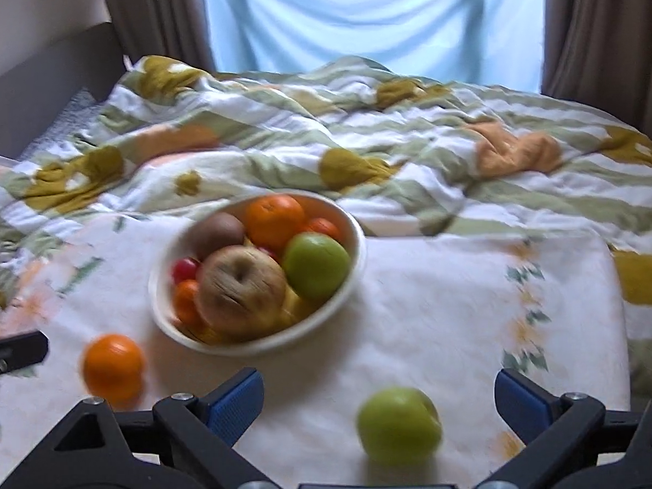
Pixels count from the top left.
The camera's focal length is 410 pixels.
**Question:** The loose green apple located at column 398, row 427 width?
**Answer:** It's about 1.9 in across.

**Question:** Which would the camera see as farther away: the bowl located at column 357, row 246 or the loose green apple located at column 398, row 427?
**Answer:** The more distant is the bowl.

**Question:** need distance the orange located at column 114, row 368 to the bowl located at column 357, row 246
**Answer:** About 8.7 in apart.

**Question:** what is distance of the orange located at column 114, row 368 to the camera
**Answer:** It's roughly 10.1 in from the lens.

